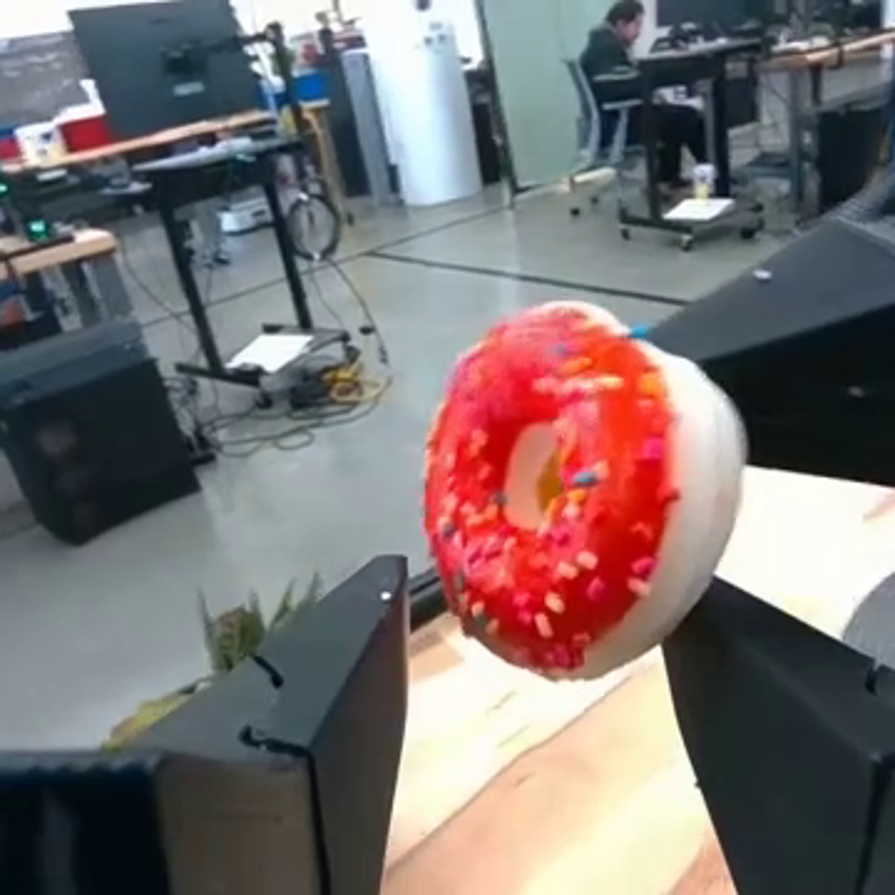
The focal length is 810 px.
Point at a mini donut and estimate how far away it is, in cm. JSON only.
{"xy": [590, 438], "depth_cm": 8.7}
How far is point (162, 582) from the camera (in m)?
2.256
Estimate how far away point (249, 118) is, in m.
3.162
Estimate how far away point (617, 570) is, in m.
0.083
